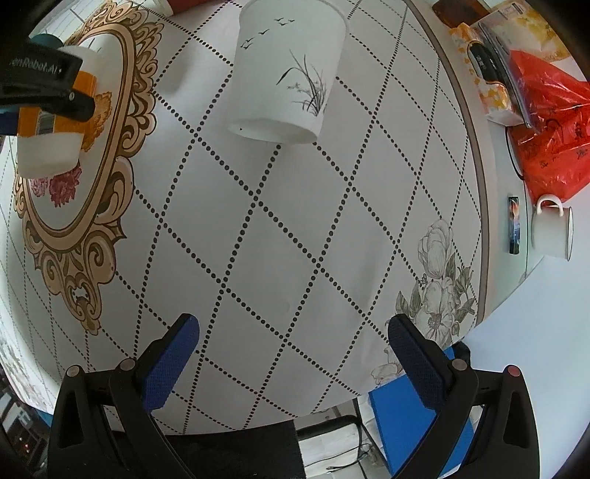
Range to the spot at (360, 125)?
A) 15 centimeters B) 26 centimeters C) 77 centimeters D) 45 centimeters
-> A
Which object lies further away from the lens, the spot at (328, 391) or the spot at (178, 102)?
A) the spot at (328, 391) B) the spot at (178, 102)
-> A
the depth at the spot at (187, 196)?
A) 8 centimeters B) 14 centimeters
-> B
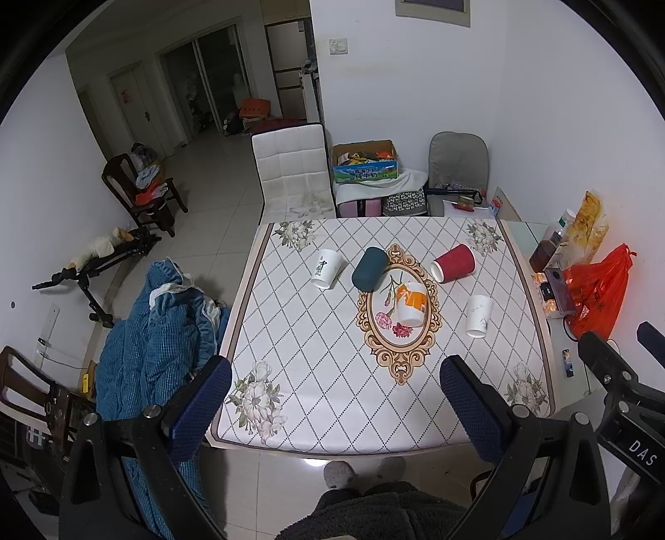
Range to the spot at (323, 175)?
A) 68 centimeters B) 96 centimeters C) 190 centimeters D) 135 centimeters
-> D
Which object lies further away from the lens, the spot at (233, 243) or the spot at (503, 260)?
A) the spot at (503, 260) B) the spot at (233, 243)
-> B
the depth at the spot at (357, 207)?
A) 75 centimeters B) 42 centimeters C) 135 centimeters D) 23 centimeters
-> C
